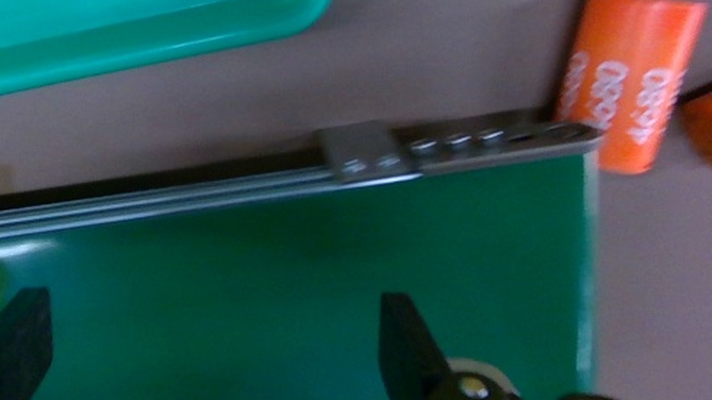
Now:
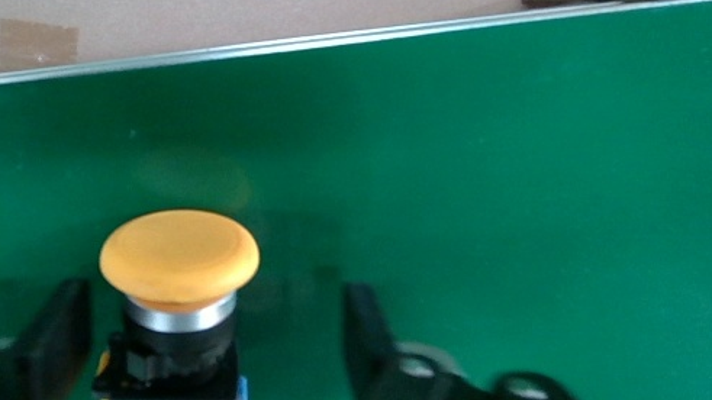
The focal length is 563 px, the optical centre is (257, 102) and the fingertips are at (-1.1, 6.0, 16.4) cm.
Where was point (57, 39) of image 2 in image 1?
[0, 172]
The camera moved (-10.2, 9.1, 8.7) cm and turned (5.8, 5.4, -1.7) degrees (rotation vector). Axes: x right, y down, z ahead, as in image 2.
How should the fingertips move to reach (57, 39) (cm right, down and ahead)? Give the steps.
Match in image 1: (0, 172)
Lens distortion: small
Without the rotation = (0, 172) rotated by (-5.8, -5.4, 1.7) degrees = (-76, 227)
Disparity in y = 227 - 39 = 188 px
Pixels from centre = 227 - 102 = 125 px
Depth = (focal length * move down - pixels from centre * move ahead) / disparity = (563 * 9.1 - 125 * 8.7) / 188 = (5123.3 - 1087.5) / 188 = 4035.8 / 188 = 21.5 cm
Right of the camera = (x - centre x) * depth / focal length = (57 - 257) * 21.5 / 563 = -7.6 cm
Down from the camera = (y - centre y) * depth / focal length = (39 - 102) * 21.5 / 563 = -2.4 cm
From the fingertips = (right, down, depth) - fingertips = (-7.6, -2.4, 21.5) - (-1.1, 6.0, 16.4) = (-6.5, -8.4, 5.1) cm
Would closing now pinch that exact spot? no
